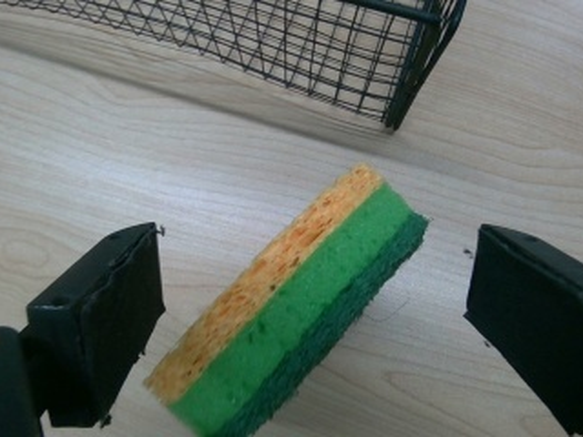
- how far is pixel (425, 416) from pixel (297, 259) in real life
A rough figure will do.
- 0.12 meters
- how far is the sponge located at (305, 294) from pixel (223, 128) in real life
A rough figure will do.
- 0.14 meters
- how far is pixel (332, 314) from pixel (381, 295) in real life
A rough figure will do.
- 0.10 meters
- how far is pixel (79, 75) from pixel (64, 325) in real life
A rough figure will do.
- 0.20 meters
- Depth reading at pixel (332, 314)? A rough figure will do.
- 0.09 meters
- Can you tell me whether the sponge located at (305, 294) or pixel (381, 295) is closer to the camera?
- the sponge located at (305, 294)
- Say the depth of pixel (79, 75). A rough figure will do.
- 0.22 meters
